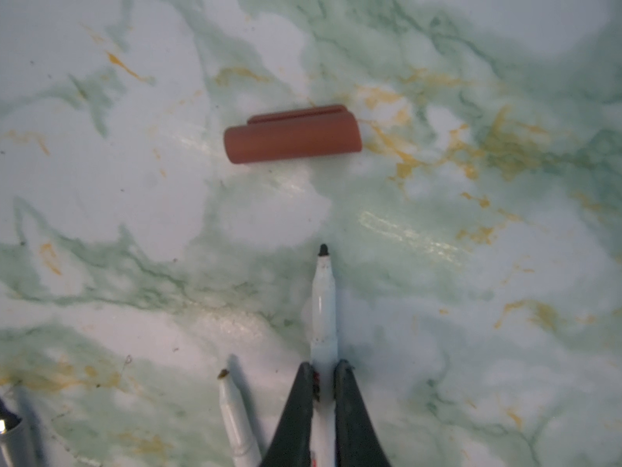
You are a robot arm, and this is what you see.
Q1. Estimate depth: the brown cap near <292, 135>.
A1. That's 8.0 cm.

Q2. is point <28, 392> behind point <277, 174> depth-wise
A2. yes

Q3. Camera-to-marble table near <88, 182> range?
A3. That's 9.6 cm.

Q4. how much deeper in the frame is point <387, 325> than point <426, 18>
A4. By about 2.0 cm.

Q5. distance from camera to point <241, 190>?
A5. Estimated at 9.3 cm.

